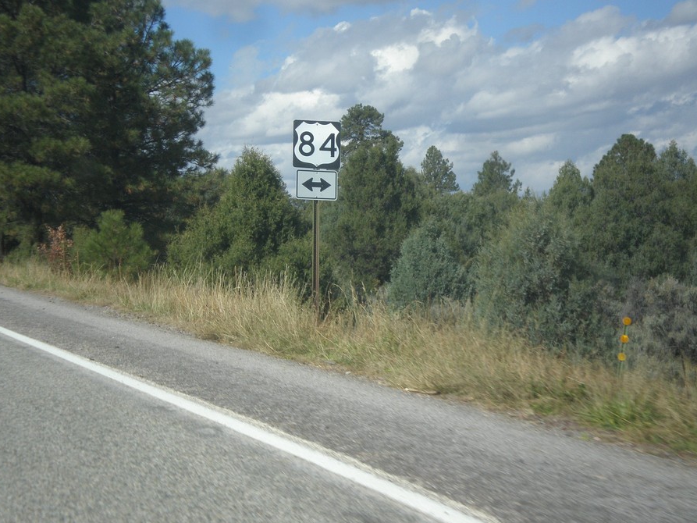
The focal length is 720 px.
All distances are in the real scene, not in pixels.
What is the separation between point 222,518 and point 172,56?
28.9 metres

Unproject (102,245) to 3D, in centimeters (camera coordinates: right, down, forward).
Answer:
(-696, -45, 2042)

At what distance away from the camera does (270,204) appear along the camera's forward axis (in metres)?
24.8

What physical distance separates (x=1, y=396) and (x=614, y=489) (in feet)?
17.2

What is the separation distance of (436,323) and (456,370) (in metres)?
2.84

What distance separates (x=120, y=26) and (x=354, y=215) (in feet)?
72.3

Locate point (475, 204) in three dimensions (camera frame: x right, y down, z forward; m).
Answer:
(10.24, -4.56, 57.80)

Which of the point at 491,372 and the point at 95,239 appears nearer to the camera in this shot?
the point at 491,372

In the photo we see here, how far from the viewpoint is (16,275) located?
809 inches

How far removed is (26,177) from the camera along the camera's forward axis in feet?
80.6

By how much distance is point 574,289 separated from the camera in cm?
1960

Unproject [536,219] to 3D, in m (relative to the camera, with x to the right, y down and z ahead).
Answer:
(5.30, -1.18, 20.23)

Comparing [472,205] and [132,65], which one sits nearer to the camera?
[132,65]

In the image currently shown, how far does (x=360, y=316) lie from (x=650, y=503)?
6.30 meters

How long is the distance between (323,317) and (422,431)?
6854 millimetres

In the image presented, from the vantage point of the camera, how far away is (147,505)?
400cm

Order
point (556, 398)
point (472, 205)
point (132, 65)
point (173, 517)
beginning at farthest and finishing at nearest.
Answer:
point (472, 205) > point (132, 65) > point (556, 398) > point (173, 517)

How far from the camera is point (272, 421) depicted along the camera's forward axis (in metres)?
5.73

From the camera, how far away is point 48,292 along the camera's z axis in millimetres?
17316

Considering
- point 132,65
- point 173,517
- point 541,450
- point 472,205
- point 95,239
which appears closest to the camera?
point 173,517

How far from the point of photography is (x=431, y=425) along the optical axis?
5748 mm

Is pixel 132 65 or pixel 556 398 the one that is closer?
pixel 556 398

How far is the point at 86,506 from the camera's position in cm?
398
